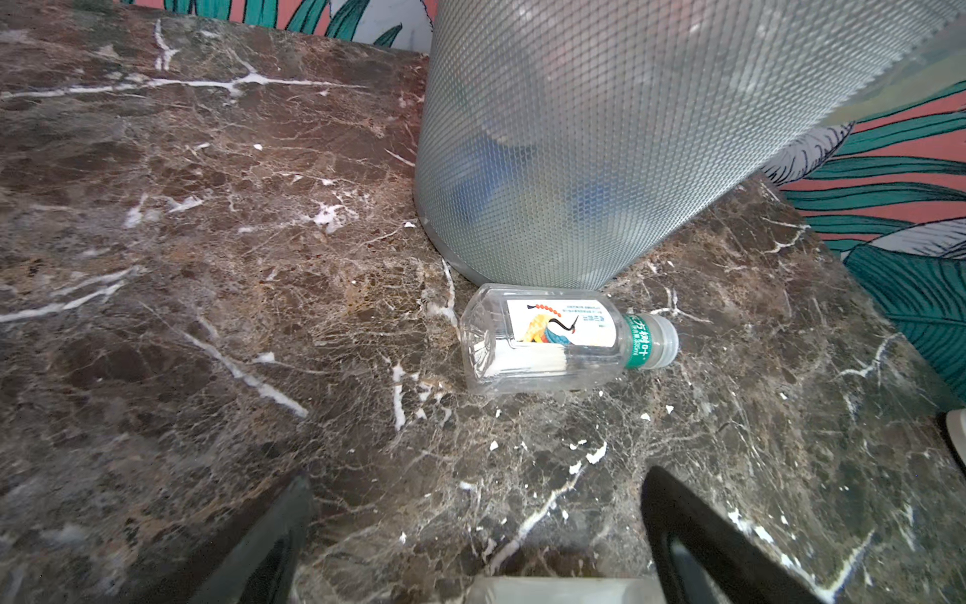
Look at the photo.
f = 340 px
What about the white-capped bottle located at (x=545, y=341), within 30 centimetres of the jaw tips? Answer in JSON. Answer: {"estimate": true}
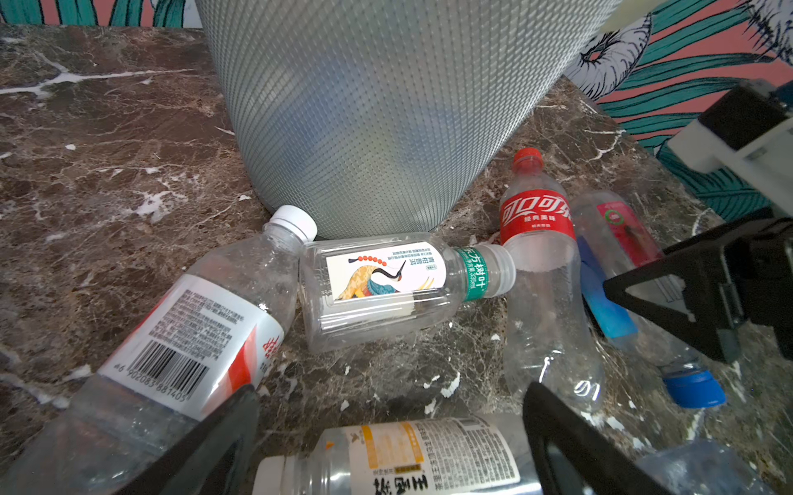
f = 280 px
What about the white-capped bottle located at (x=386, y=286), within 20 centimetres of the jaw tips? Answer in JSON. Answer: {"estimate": true}
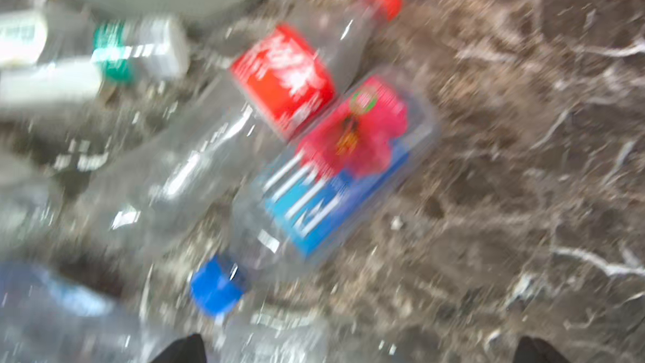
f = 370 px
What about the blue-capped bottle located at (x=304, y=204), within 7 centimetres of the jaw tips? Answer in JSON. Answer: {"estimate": false}
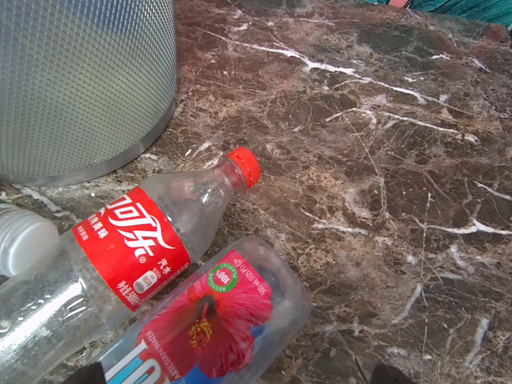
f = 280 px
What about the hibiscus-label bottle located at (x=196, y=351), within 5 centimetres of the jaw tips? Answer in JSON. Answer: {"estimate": true}
